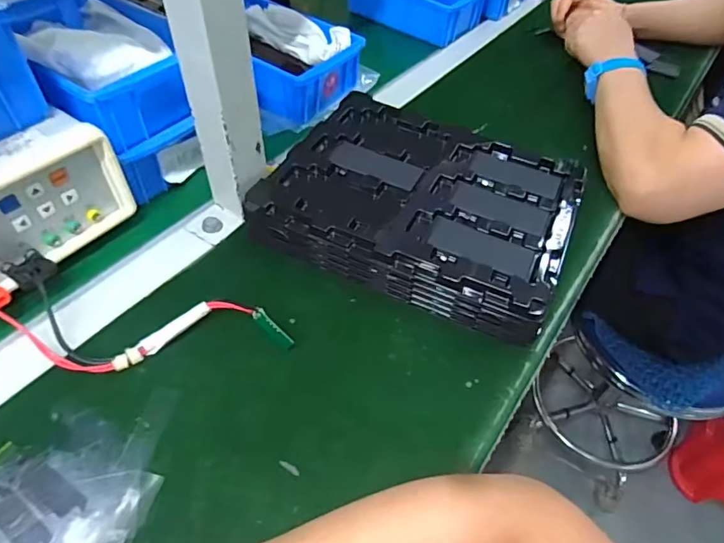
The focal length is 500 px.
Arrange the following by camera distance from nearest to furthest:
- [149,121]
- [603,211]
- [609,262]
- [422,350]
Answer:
[422,350] < [149,121] < [603,211] < [609,262]

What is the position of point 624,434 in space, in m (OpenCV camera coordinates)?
(0.580, 0.360, 1.055)

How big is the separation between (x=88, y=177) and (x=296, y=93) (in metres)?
0.243

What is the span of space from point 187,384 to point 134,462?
6.0 centimetres

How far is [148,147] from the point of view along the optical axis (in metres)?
0.471

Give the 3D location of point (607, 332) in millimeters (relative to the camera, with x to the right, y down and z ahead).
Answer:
(411, 103, 801)

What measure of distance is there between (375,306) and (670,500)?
939 mm

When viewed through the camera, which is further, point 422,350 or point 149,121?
point 149,121

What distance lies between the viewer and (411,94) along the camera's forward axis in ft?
2.173

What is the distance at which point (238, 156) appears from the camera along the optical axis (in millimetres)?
441

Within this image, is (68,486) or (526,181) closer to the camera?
(68,486)

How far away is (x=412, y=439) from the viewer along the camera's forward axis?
14.17 inches

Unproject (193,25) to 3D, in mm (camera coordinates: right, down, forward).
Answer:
(-116, -171, 357)

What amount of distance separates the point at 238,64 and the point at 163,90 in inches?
4.16

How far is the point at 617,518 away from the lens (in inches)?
40.11

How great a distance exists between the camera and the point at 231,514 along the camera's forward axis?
0.323 metres

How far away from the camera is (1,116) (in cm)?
39.2

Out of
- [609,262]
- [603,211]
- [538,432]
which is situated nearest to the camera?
[603,211]

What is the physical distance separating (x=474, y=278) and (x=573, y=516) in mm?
184

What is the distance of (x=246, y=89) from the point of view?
1.342 feet

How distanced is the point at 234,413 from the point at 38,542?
131 millimetres

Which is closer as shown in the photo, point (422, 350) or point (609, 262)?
point (422, 350)

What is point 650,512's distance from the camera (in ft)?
3.267
